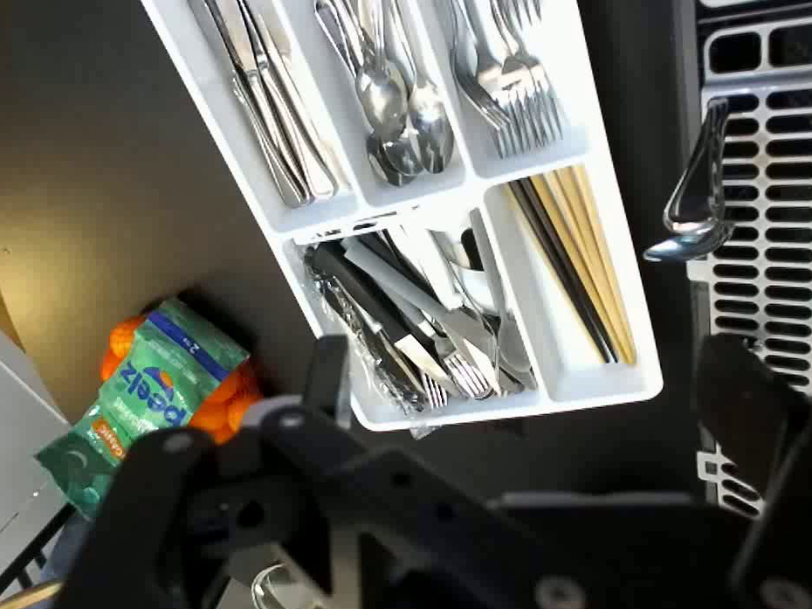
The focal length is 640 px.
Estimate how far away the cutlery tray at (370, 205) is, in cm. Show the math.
True span ≈ 28.6 cm
Opposite edges: (258, 223), (607, 142)
Apparent span = √((607 - 258)² + (223 - 142)²) = 358 px
Depth = focal length · true span / apparent span = 640 · 28.6 / 358 = 51.1 cm
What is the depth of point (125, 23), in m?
0.52
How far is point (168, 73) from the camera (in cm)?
53.8
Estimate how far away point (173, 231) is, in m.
0.63
